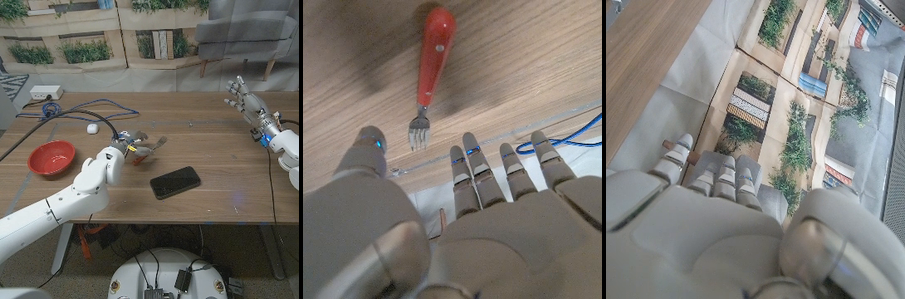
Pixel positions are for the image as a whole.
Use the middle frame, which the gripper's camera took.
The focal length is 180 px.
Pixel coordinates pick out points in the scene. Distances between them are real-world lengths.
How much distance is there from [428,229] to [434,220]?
0.125 feet

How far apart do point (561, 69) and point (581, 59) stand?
0.019 metres

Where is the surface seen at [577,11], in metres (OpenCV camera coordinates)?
(0.091, -0.092, 0.129)

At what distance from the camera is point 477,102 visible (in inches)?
8.41

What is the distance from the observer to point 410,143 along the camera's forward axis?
264mm

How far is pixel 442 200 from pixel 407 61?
0.575 meters

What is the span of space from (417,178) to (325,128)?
30.9 centimetres

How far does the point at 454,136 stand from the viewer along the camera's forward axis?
28.9cm

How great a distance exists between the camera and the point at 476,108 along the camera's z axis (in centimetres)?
22.4

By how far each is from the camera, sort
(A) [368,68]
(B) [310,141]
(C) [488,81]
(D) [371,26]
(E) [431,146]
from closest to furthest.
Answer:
(D) [371,26] → (A) [368,68] → (C) [488,81] → (B) [310,141] → (E) [431,146]

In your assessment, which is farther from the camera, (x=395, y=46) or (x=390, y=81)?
(x=390, y=81)

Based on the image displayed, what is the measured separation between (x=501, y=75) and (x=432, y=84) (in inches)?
2.82

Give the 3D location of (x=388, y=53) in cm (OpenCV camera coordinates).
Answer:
(-4.5, -6.2, 13.8)

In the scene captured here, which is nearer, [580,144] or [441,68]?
[441,68]

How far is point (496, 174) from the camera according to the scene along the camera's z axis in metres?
0.600

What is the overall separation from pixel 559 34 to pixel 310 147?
282mm

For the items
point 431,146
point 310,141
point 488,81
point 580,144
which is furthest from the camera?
point 580,144

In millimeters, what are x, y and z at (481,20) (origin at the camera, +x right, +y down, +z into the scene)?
(20, -80, 125)

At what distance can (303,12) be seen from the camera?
0.110 m

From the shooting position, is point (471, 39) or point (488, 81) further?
point (488, 81)

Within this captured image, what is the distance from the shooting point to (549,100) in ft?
0.791

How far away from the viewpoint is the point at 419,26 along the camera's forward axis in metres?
0.124

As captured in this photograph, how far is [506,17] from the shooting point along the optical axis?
0.126 metres
